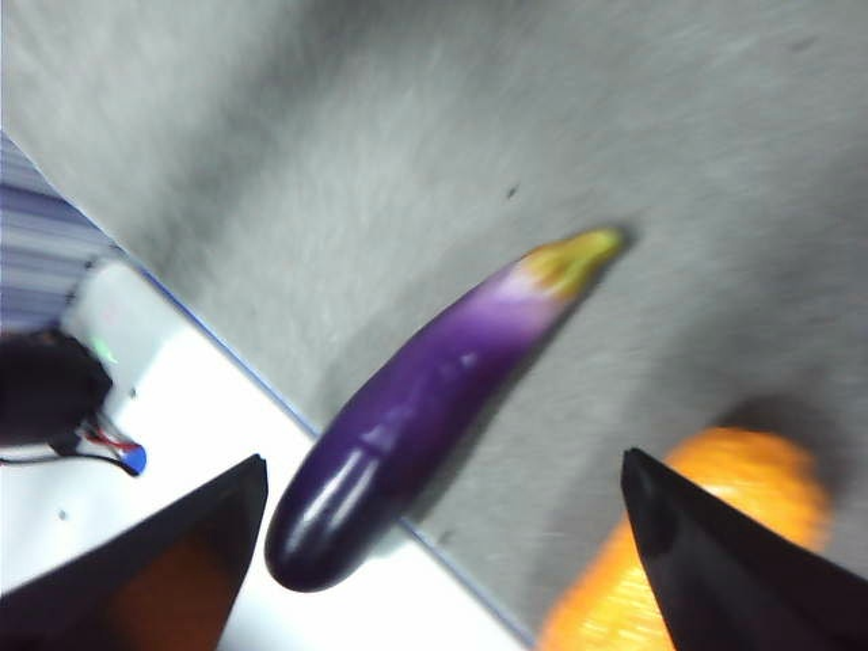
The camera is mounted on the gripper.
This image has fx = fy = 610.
The eggplant lies roughly five inches from the fingertips.
